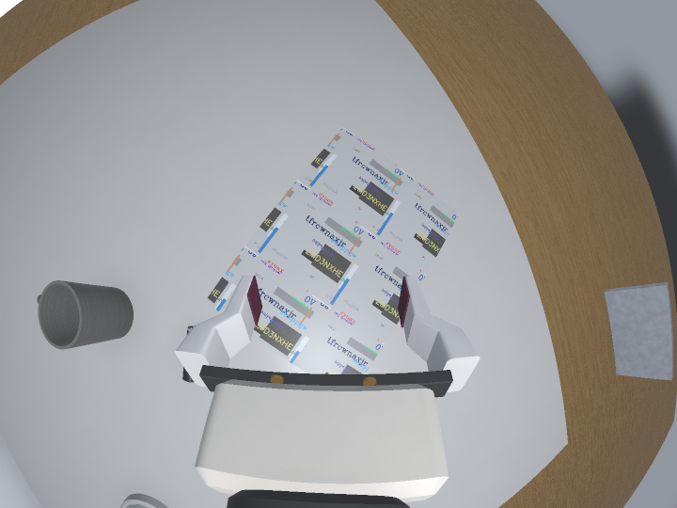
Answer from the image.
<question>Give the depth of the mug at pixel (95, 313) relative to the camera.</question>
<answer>216mm</answer>
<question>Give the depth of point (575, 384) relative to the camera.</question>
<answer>1415mm</answer>
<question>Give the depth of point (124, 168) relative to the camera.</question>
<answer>322mm</answer>
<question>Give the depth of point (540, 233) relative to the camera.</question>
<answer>1500mm</answer>
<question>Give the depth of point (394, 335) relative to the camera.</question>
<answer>359mm</answer>
